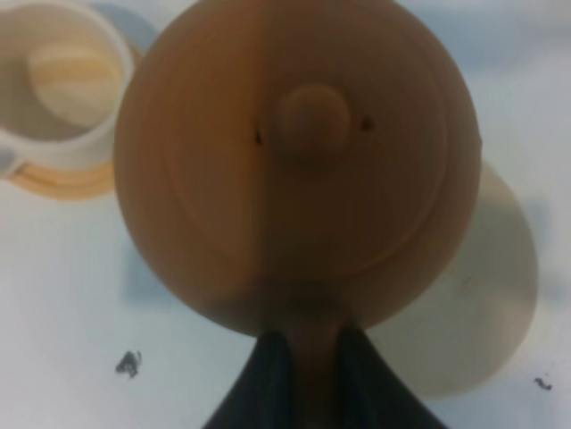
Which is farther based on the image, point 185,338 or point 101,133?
point 185,338

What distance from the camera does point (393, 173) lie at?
13.7cm

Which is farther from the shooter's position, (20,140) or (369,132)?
(20,140)

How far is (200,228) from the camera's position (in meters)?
0.126

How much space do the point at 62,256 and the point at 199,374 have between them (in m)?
0.073

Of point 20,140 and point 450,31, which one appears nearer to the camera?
point 20,140

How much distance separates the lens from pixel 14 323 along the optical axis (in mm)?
209

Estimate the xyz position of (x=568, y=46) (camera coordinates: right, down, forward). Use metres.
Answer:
(0.149, -0.089, 0.283)

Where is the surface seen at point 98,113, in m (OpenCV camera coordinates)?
(-0.075, -0.042, 0.219)

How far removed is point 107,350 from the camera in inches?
8.45

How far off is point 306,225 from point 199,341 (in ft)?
0.370

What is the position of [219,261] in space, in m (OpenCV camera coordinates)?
(-0.015, 0.010, 0.126)

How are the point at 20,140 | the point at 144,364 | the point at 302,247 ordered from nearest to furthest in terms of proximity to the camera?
the point at 302,247, the point at 20,140, the point at 144,364

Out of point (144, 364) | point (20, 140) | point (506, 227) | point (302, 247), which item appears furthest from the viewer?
point (506, 227)

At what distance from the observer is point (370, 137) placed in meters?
0.137

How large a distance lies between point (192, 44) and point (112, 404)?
14.7cm

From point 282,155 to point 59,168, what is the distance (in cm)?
11.1

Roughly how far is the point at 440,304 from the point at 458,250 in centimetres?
2.6

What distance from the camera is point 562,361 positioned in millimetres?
257

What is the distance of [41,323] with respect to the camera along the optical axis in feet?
0.692

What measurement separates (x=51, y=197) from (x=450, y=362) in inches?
7.15

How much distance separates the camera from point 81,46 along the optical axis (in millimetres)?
204

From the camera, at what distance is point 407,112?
139 millimetres
